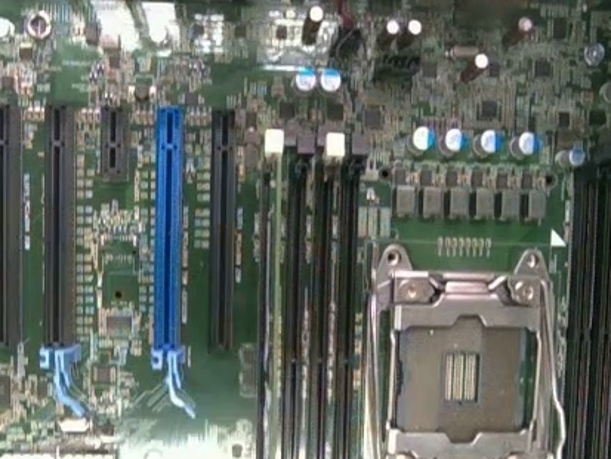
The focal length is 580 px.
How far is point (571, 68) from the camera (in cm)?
23.0
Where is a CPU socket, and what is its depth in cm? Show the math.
Pixel: (460, 375)
Opposite edges: (364, 374), (555, 372)
Span in the image = sqrt((555 - 364)^2 + (374 - 372)^2) = 191 px
Physical span: about 7.8 cm
Distance from the camera = focal length * physical span / span in the image = 580 * 7.8 / 191 = 23.7 cm
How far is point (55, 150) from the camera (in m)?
0.22
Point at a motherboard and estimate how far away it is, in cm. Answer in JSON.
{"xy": [125, 310], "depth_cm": 22.8}
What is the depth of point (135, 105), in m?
0.22
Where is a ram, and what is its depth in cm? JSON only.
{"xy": [271, 310], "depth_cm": 22.8}
